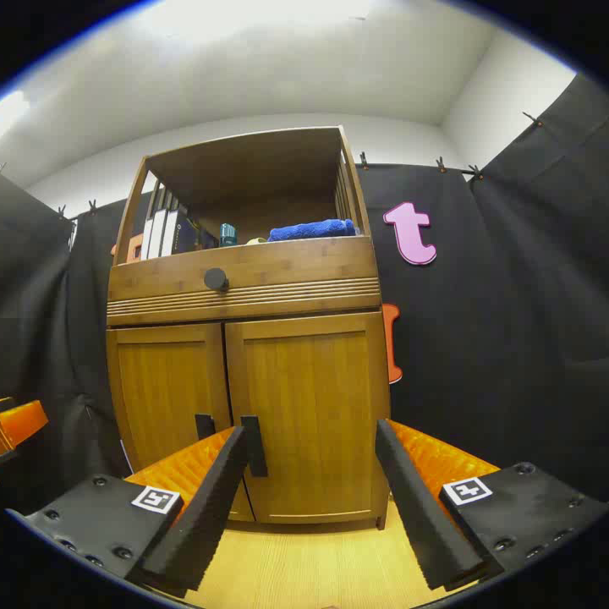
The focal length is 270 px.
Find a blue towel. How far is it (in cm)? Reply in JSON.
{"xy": [332, 227], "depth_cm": 53.7}
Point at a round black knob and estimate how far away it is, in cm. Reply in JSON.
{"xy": [216, 282], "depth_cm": 45.5}
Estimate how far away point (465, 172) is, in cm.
107.5
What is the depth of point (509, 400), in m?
0.822
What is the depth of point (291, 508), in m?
0.426
